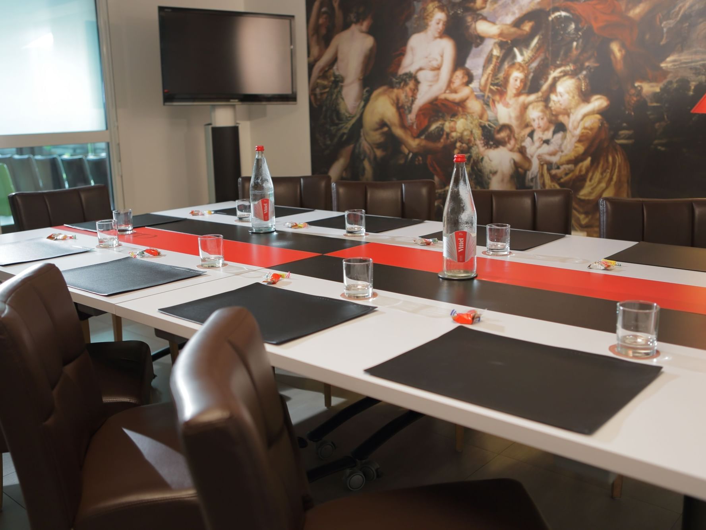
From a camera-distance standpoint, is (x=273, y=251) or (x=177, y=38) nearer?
(x=273, y=251)

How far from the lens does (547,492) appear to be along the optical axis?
2066 mm

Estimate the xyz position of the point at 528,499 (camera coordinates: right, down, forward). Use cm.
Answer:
(33, 43, 121)

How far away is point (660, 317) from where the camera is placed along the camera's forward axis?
1396mm

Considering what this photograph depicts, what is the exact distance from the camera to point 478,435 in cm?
243

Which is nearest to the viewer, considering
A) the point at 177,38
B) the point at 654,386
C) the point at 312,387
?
the point at 654,386

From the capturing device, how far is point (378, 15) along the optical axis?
4789mm

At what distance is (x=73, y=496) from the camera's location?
4.01 ft

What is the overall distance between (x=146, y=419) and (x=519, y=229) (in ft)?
5.29

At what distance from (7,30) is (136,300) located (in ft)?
12.4

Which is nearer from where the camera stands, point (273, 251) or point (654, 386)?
point (654, 386)

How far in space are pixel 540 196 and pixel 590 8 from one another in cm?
173

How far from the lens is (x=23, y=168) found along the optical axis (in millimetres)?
4691

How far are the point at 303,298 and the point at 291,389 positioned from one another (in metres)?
1.35

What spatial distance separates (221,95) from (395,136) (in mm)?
1387

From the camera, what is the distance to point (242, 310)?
3.52 feet

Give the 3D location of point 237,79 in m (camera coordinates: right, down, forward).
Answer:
(-0.89, -1.44, 5.04)

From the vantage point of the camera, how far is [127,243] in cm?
239

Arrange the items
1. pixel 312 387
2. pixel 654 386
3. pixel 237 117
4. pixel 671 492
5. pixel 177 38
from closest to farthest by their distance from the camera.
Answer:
pixel 654 386 < pixel 671 492 < pixel 312 387 < pixel 177 38 < pixel 237 117

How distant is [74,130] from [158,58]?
0.91 meters

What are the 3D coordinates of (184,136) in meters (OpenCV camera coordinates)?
(-1.43, -1.09, 5.54)

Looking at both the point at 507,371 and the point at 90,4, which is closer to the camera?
the point at 507,371

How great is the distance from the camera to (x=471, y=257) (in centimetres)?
176
